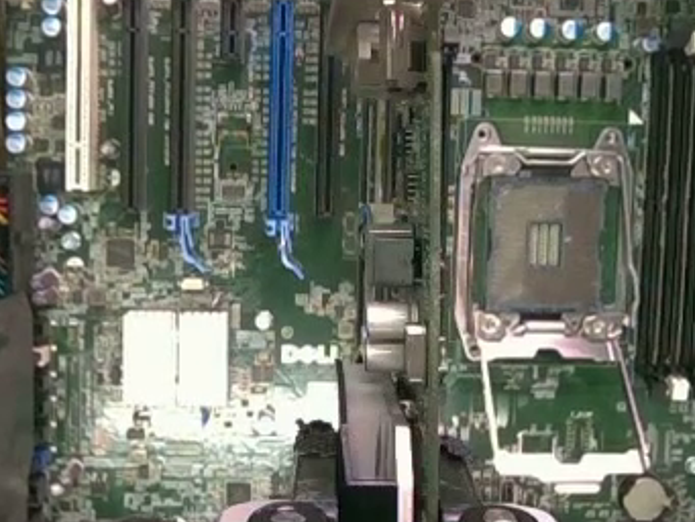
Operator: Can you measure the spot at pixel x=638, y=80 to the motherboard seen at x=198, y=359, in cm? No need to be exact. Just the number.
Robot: 22
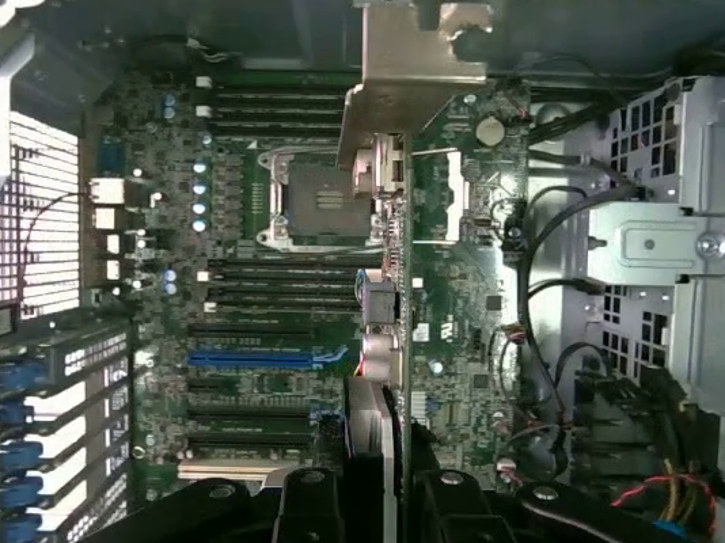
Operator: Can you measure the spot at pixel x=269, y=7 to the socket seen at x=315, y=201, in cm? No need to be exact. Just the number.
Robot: 14
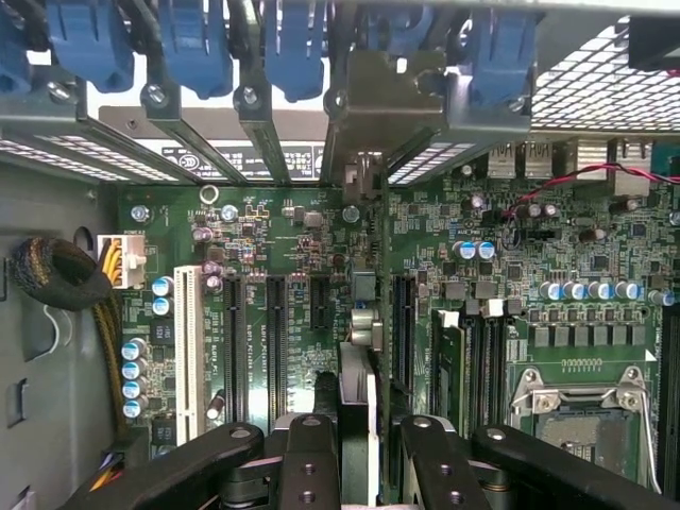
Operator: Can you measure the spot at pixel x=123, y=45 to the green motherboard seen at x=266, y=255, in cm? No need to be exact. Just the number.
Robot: 13
